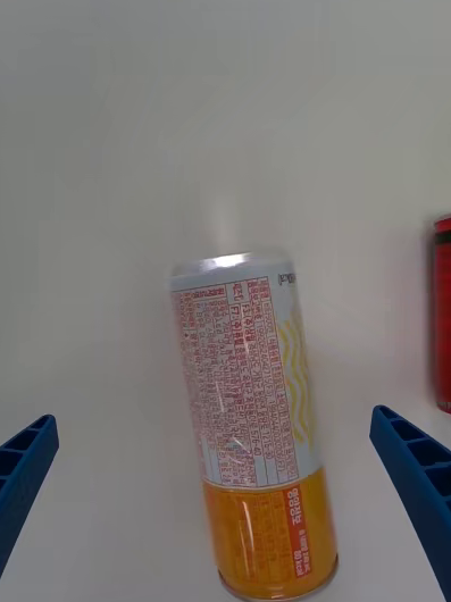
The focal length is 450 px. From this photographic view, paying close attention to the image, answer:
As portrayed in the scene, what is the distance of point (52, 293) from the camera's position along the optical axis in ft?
0.629

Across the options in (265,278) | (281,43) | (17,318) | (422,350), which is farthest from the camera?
(422,350)

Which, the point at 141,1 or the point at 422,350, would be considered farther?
the point at 422,350

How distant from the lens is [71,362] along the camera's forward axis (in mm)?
194

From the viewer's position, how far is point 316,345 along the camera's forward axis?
0.228m

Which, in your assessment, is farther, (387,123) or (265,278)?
(387,123)

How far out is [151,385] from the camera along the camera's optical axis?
0.669 ft

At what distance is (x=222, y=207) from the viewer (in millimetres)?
214

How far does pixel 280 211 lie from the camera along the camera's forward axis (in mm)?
223

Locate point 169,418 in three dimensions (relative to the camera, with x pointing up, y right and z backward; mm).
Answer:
(-54, -26, -207)

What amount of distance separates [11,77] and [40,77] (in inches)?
0.46

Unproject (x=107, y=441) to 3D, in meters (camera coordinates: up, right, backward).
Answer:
(-0.063, -0.053, -0.198)

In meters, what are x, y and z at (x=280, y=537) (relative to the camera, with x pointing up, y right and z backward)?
(-0.088, 0.020, -0.166)

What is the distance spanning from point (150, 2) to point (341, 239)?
0.147 meters

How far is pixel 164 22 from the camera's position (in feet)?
0.676

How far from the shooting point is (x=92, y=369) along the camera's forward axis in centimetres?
19.6

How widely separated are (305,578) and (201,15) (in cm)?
25.0

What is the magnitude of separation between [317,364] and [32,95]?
0.600ft

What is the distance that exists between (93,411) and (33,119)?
0.131 meters

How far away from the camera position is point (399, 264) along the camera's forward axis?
24.4cm

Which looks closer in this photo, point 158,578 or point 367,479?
point 158,578

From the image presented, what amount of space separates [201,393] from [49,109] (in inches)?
5.47

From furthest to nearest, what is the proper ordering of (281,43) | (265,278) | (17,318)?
(281,43), (17,318), (265,278)
